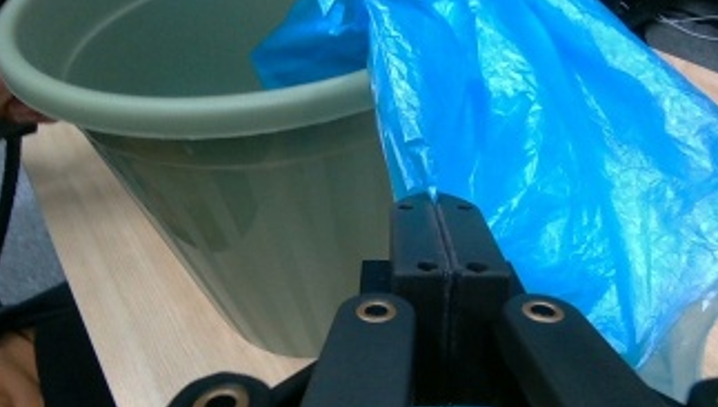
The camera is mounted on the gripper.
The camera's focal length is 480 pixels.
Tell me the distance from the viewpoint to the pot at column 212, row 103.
0.139 m
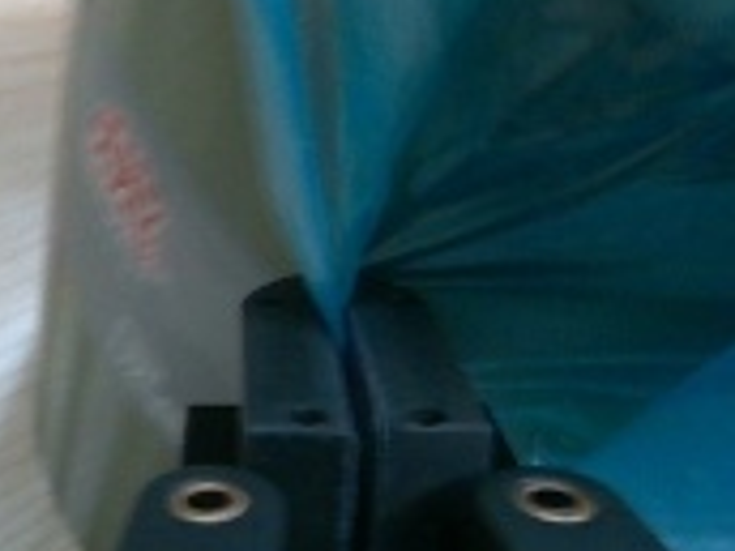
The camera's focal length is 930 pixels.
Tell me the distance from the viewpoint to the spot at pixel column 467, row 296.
0.103 m
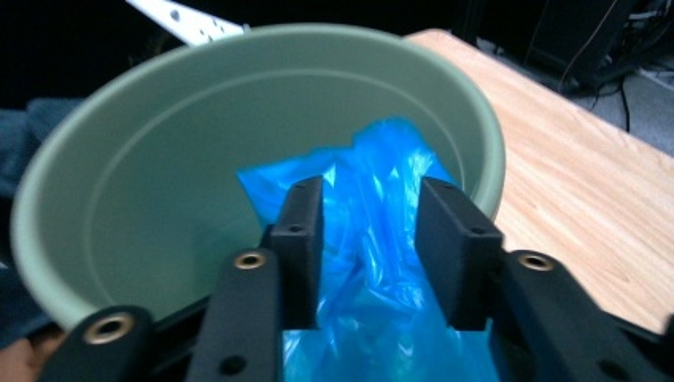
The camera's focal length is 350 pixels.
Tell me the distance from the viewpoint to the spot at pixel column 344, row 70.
0.232 m
